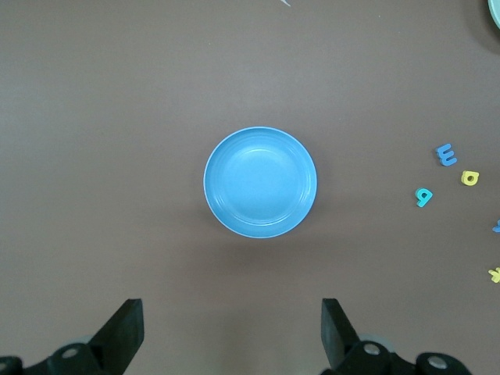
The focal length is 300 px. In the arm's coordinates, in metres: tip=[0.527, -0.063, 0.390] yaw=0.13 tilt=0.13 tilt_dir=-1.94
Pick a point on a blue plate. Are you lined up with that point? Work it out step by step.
Blue plate: pixel (259, 180)
Where the gripper would land: (260, 182)
Error right in the picture ≈ 0.000 m
Error up in the picture ≈ 0.004 m
Picture right, in the arm's axes = (cos(yaw), sin(yaw)) = (cos(0.13), sin(0.13)) = (0.992, 0.130)
Picture up, in the arm's axes = (-sin(yaw), cos(yaw)) = (-0.130, 0.992)
Move = error right × picture right + error up × picture up = 0.000 × (0.992, 0.130) + 0.004 × (-0.130, 0.992) = (-0.001, 0.004) m
New position = tip + move = (0.527, -0.063) + (-0.001, 0.004) = (0.526, -0.059) m
Length of the move = √((-0.001)² + 0.004²) = 0.004 m
Lined up (within 0.02 m)? 0.004 < 0.02, so yes
